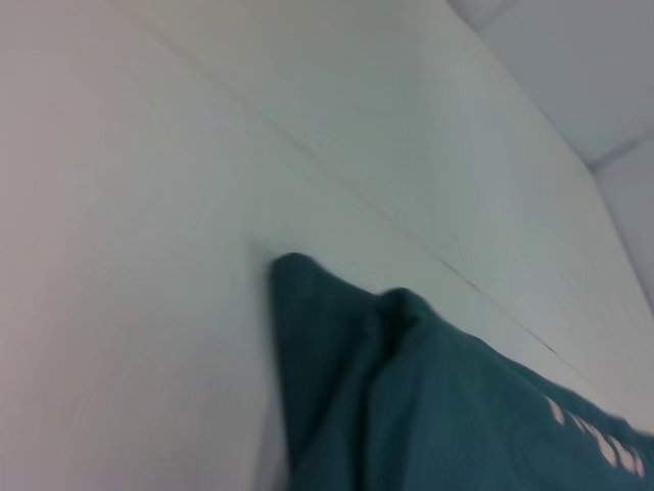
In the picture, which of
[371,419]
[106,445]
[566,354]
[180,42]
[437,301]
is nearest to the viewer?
[106,445]

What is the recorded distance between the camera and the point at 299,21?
0.445 m

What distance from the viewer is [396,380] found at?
0.238 m

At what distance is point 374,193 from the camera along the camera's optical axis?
0.398m

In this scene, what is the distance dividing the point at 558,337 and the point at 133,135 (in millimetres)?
424

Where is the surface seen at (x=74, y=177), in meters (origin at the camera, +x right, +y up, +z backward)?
(-0.085, 0.025, -0.216)

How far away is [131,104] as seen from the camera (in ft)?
0.849

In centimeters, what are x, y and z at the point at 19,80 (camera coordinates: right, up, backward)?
(-10.5, 5.9, -22.0)

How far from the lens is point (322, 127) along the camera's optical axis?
1.274 ft

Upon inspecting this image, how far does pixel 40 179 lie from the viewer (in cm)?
20.5

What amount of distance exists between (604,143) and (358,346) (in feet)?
3.241

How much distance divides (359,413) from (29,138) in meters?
0.152

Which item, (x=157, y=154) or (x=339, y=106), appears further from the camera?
(x=339, y=106)

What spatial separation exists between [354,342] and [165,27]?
17.8 cm

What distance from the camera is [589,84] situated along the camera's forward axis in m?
1.003

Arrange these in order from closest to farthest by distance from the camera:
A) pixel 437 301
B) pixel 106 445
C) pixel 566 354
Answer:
pixel 106 445
pixel 437 301
pixel 566 354

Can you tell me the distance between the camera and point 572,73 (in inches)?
38.84

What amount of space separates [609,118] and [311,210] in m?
0.902

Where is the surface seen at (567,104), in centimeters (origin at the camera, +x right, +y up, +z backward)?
(40.7, 23.8, -103.3)

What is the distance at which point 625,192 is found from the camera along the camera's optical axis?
1.071 m

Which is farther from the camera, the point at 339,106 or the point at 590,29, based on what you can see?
the point at 590,29

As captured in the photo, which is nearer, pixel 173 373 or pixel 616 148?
pixel 173 373

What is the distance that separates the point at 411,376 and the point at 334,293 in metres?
0.065
